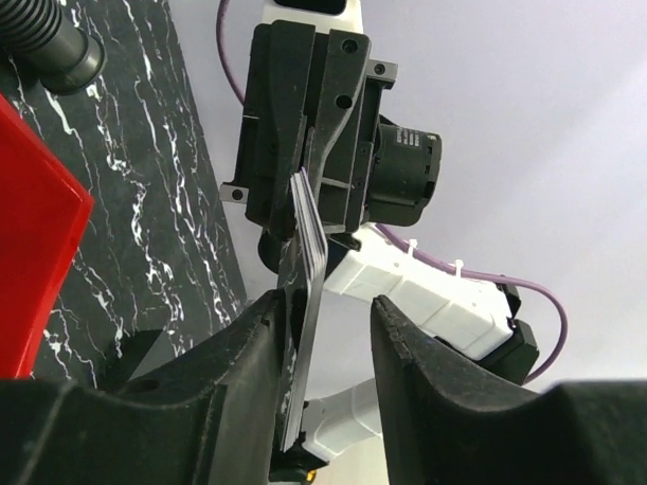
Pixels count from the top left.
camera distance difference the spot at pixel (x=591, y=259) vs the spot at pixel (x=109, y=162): 29.8 cm.
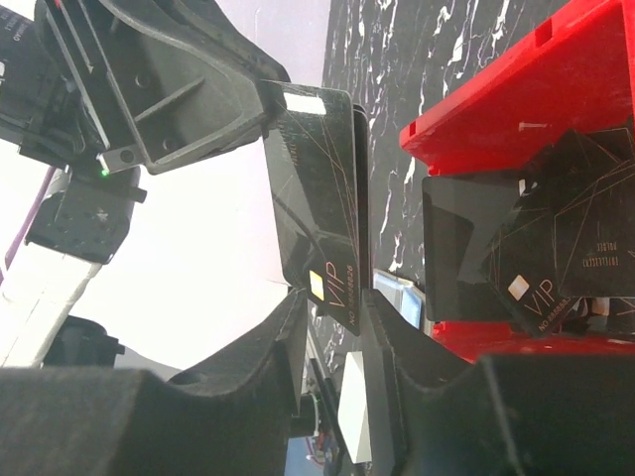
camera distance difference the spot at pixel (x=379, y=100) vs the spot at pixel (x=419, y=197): 9.4 cm.
